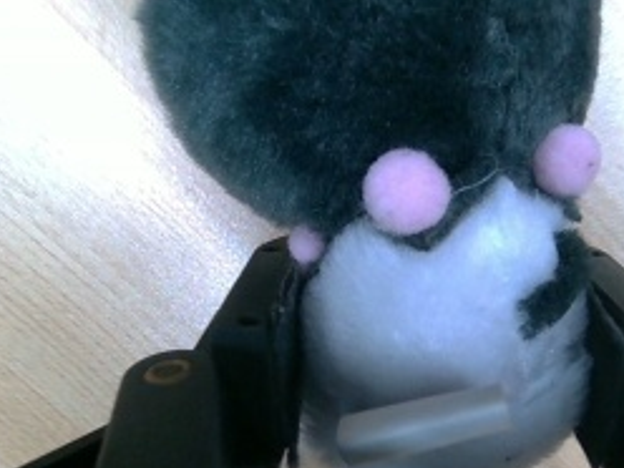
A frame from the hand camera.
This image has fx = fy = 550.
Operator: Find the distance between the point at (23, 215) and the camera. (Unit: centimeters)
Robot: 13.2 cm
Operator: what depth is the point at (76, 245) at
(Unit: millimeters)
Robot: 132 mm
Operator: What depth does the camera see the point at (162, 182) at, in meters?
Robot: 0.128 m
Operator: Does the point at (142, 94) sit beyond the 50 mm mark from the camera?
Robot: Yes
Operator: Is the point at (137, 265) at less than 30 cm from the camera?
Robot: Yes
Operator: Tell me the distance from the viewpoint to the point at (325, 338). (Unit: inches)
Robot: 3.2 in
